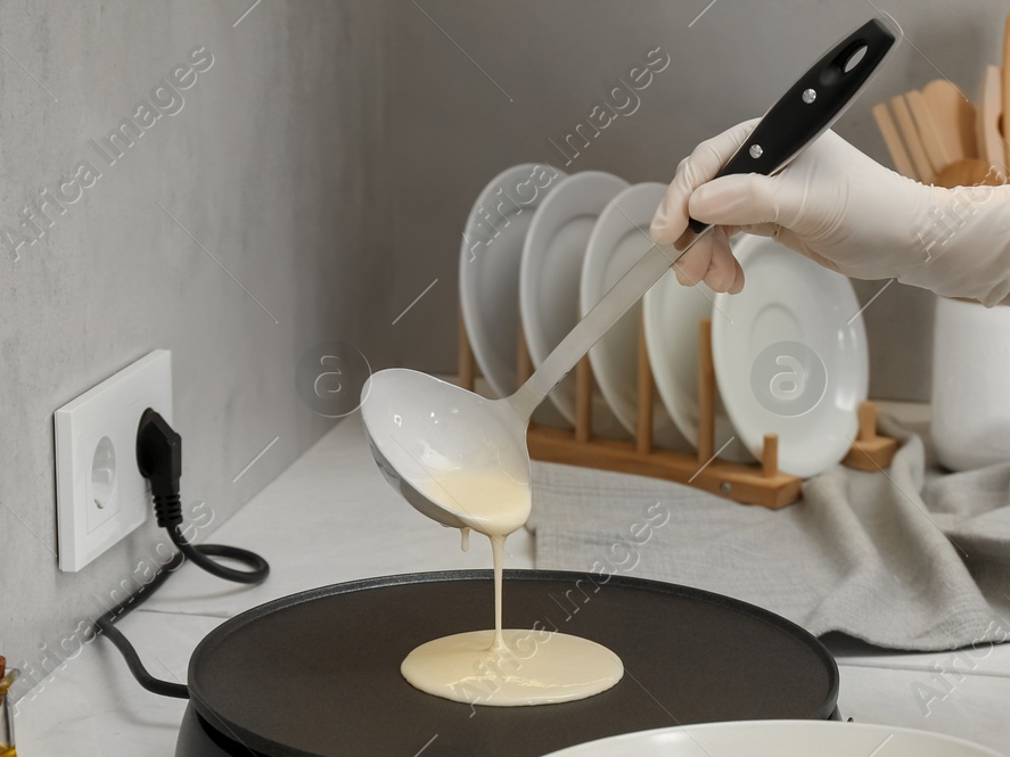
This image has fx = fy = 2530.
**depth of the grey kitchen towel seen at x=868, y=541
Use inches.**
Roughly 64.3in.

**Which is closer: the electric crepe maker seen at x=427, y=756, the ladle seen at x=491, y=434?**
The electric crepe maker.

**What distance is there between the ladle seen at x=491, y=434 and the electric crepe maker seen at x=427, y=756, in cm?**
Roughly 25.5cm.

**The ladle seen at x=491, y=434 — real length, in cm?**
Roughly 33.6cm.

